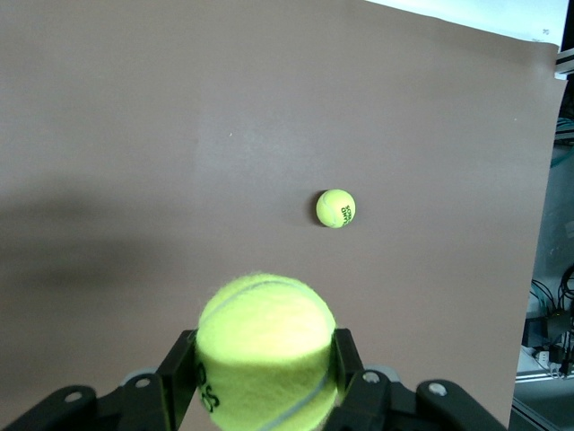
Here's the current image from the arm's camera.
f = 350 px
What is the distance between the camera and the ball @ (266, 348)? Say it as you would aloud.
thirteen centimetres
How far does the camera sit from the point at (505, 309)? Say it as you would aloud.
seventy-nine centimetres
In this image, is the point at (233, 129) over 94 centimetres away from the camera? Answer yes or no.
no
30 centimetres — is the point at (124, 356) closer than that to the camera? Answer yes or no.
no
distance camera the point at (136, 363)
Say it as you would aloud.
fifty-eight centimetres
